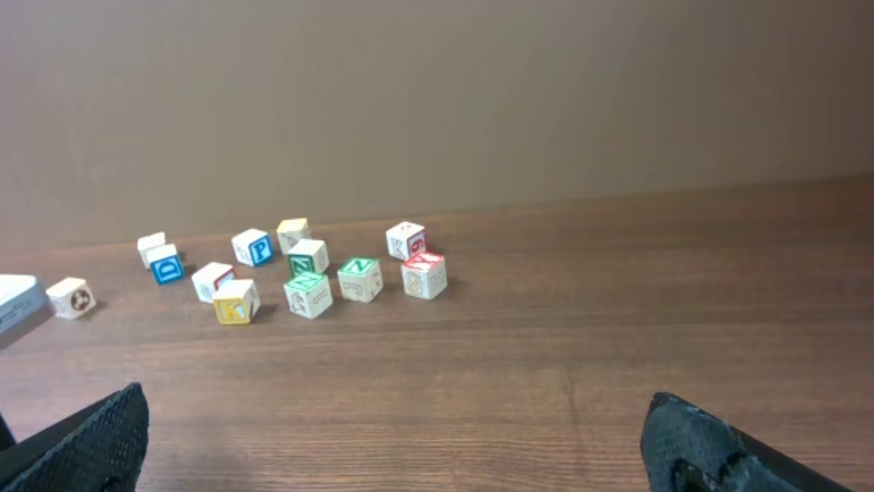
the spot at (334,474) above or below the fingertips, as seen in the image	Below
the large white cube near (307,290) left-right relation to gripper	Left
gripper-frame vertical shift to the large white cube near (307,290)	16.9 centimetres down
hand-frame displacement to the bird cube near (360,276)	3.4 centimetres to the left, then 16.2 centimetres down, then 33.5 centimetres forward
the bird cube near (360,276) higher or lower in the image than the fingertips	Higher
